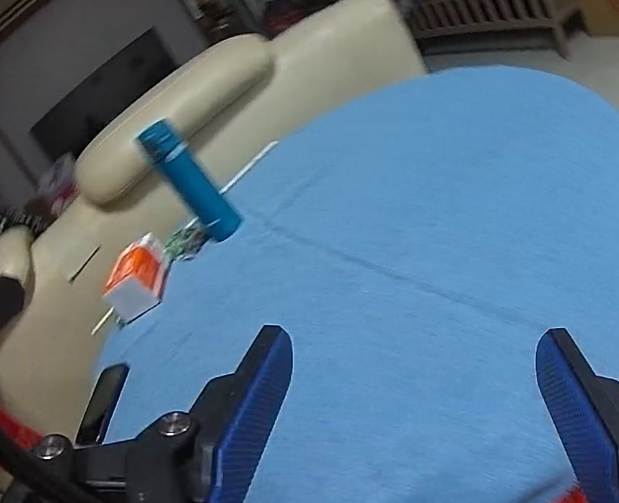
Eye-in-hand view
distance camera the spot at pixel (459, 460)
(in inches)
Approximately 12.1 in.

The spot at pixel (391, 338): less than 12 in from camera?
no

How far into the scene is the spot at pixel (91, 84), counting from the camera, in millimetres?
That's 3859 mm.

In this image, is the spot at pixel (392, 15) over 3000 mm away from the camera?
no

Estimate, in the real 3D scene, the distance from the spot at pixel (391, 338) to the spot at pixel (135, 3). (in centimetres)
Somewhere around 472.9 cm.

